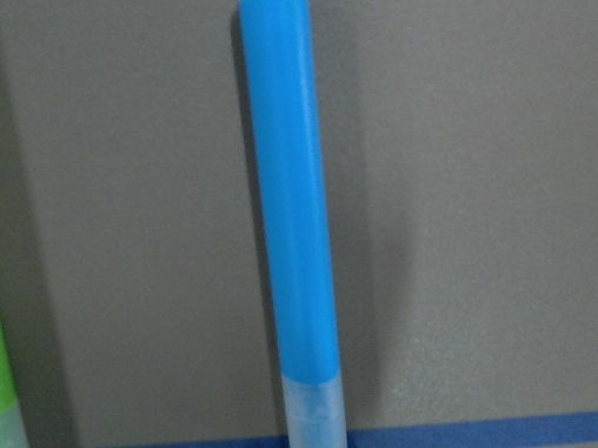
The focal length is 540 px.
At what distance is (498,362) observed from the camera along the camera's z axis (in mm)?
157

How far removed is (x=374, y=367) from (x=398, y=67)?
0.081m

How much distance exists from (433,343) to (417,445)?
0.101 ft

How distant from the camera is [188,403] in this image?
0.148 metres

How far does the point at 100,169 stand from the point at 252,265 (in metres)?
0.045

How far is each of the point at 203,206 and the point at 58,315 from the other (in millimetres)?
47

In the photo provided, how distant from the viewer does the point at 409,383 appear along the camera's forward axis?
0.508ft

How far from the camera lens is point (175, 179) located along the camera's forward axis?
5.32 inches

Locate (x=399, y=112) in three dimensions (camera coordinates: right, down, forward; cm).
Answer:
(2.6, -2.9, 13.9)

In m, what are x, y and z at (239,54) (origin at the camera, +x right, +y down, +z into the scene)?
(-0.015, -0.042, 0.131)

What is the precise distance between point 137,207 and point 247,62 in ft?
0.151

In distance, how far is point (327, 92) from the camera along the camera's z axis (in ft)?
0.445

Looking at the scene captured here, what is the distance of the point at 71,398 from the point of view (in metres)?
0.143

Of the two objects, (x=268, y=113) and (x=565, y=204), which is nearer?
(x=268, y=113)

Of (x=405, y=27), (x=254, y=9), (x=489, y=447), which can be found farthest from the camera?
(x=489, y=447)

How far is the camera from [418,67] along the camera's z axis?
138 mm

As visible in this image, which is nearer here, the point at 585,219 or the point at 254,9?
the point at 254,9

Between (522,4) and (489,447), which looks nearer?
(522,4)

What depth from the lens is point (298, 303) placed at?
12.8 cm

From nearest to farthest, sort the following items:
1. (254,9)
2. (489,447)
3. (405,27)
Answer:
(254,9) < (405,27) < (489,447)

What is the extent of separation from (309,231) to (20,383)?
0.087m

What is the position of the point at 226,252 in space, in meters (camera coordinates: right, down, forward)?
(-0.019, 0.007, 0.141)

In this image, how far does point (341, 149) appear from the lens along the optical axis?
0.457ft
